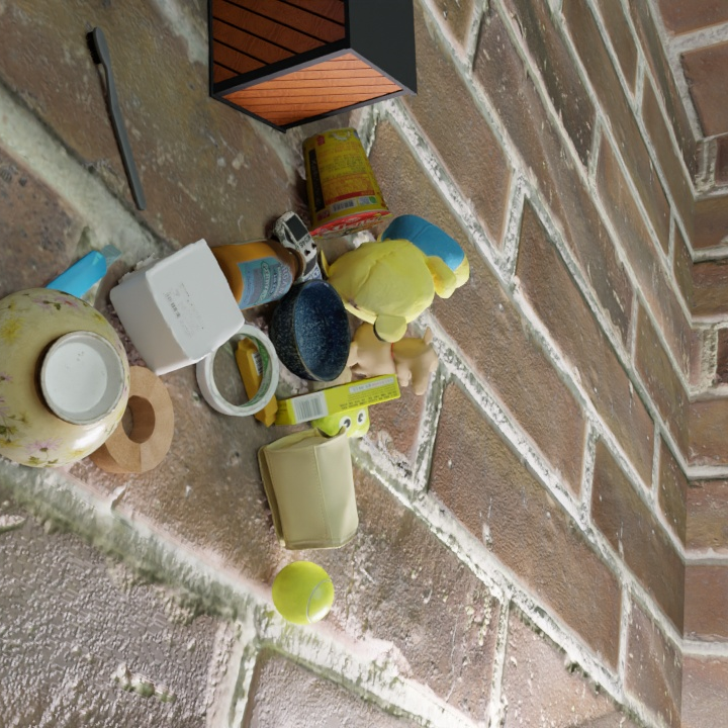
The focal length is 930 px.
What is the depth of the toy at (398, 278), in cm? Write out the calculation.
Edge pixels: (351, 314), (446, 233)
Actual size ≈ 15.4 cm
Size in pixels = √((446 - 351)² + (314 - 233)²) = 125 px
Depth = focal length × actual size / size in pixels = 930 × 15.4 / 125 = 114.6 cm
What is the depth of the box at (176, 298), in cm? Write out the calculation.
Edge pixels: (126, 334), (230, 286)
Actual size ≈ 10.6 cm
Size in pixels = √((230 - 126)² + (334 - 286)²) = 115 px
Depth = focal length × actual size / size in pixels = 930 × 10.6 / 115 = 85.7 cm
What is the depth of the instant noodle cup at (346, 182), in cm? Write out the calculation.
Edge pixels: (326, 131), (353, 232)
Actual size ≈ 12.5 cm
Size in pixels = √((353 - 326)² + (232 - 131)²) = 105 px
Depth = focal length × actual size / size in pixels = 930 × 12.5 / 105 = 110.7 cm
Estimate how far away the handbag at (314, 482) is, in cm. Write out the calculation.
Edge pixels: (307, 430), (307, 549)
Actual size ≈ 13.0 cm
Size in pixels = 549 - 430 = 119 px
Depth = focal length × actual size / size in pixels = 930 × 13.0 / 119 = 101.6 cm
